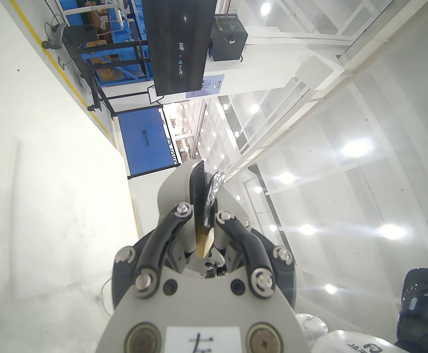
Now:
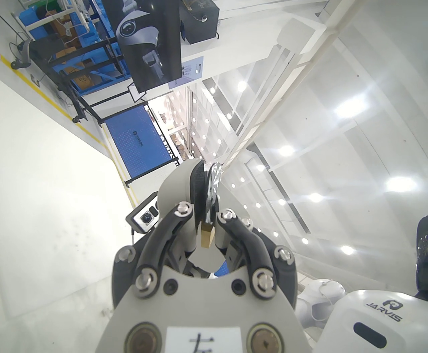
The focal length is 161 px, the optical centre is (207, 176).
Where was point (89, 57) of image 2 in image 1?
[118, 53]
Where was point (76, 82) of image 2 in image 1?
[99, 73]
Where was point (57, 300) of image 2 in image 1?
[58, 289]
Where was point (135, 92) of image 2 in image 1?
[153, 94]
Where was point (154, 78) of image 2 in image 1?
[174, 84]
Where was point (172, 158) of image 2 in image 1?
[175, 163]
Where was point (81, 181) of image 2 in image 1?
[95, 173]
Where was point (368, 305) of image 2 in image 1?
[349, 346]
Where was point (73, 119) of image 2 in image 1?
[88, 107]
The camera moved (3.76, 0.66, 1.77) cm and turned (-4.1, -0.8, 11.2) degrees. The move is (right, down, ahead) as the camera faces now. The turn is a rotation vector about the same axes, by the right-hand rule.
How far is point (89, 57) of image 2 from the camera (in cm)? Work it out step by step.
Match in image 1: (118, 53)
Lens distortion: too large to triangulate
Depth ≈ 215.7 cm
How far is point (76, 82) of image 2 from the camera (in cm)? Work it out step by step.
Match in image 1: (99, 73)
Lens distortion: too large to triangulate
Depth ≈ 240.5 cm
